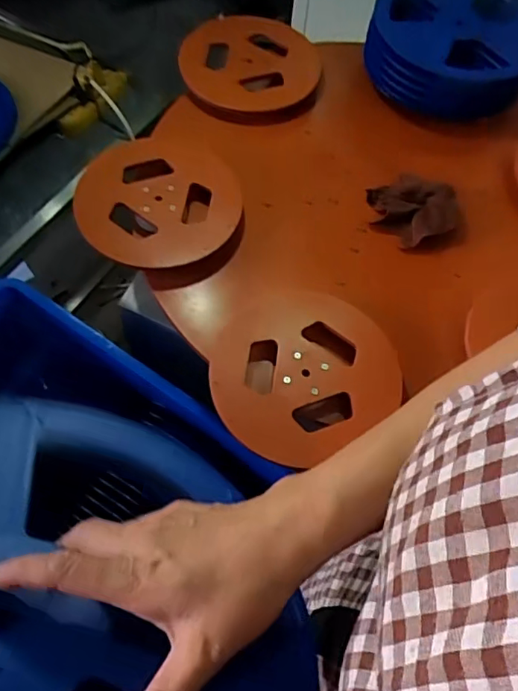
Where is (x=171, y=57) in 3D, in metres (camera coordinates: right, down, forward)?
(-0.218, -0.720, 1.420)

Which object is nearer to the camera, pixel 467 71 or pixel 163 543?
pixel 163 543

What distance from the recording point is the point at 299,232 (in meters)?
0.949

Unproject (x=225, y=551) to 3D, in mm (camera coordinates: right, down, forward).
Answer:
(-16, 102, 275)

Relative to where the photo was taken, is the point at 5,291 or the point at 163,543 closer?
the point at 163,543

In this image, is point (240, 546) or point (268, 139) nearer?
point (240, 546)

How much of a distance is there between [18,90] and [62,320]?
0.469m

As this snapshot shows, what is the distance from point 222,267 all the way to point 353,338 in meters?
0.241

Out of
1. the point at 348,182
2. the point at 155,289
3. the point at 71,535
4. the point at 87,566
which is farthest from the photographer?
the point at 348,182

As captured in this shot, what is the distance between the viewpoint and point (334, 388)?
0.787 meters

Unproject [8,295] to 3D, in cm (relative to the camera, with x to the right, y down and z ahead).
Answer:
(-39.0, -7.8, 87.4)

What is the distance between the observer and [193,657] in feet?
0.855

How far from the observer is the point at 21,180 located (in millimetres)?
957

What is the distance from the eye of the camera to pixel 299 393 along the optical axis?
2.572ft

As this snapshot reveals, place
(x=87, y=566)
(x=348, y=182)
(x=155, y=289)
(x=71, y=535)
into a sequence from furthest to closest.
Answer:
(x=348, y=182) > (x=155, y=289) > (x=71, y=535) > (x=87, y=566)

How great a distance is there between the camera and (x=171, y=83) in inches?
57.21

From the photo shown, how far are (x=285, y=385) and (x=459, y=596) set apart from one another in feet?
1.977

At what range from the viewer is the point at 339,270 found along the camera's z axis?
925mm

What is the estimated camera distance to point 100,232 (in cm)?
84.2

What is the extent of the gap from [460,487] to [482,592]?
1.49 inches

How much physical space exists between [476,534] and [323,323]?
65.1 cm

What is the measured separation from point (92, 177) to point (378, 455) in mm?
734

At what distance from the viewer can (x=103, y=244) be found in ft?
2.753
